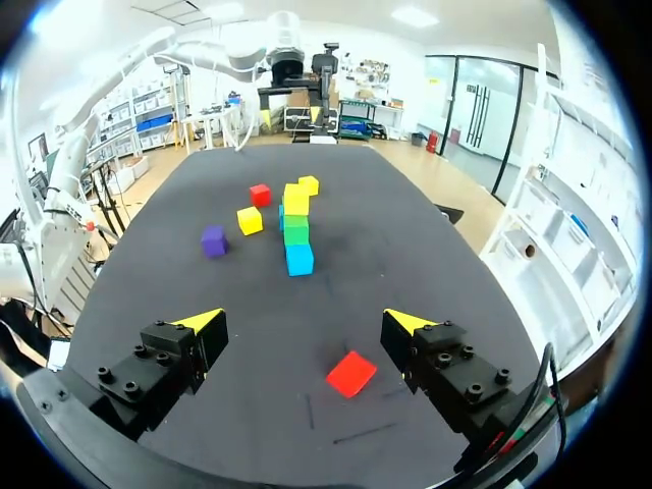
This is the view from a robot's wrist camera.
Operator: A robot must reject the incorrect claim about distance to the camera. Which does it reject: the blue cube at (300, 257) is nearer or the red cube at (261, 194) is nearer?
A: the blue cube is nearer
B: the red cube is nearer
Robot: B
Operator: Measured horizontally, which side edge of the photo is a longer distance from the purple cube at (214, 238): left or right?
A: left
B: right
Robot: B
